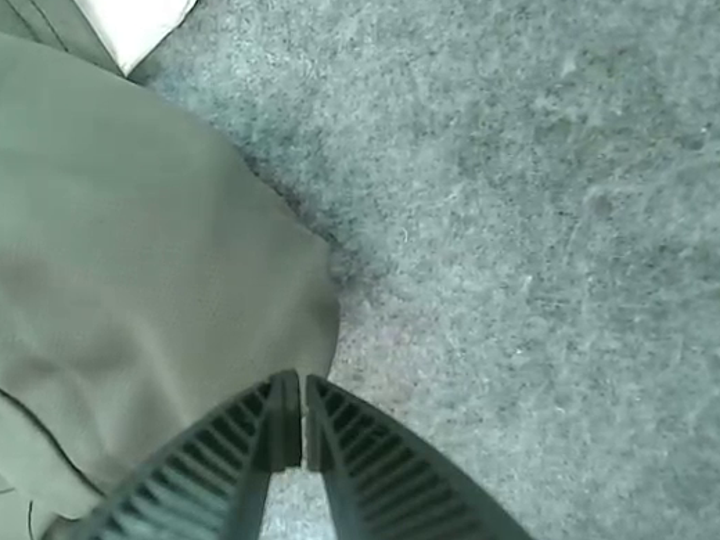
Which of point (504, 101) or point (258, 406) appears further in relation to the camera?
point (504, 101)

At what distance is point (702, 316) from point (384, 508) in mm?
177

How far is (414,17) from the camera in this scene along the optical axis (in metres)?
0.21

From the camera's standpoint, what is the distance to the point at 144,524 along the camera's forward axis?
86 mm

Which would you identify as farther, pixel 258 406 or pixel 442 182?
pixel 442 182

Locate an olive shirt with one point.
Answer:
(75, 273)

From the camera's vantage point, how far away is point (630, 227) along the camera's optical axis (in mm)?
224

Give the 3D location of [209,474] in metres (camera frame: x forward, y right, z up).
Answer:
(0.098, -0.024, -0.032)

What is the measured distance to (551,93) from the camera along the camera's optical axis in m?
0.21

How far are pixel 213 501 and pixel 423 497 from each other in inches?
1.22

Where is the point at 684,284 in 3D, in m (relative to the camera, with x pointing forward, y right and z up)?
(0.225, 0.111, -0.005)

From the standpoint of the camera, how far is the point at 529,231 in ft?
0.74

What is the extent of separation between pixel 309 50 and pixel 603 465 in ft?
0.59

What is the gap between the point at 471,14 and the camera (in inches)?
8.14

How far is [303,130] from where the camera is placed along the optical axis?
217 mm

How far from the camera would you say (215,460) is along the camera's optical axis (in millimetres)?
100

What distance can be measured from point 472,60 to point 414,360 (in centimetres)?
10.5
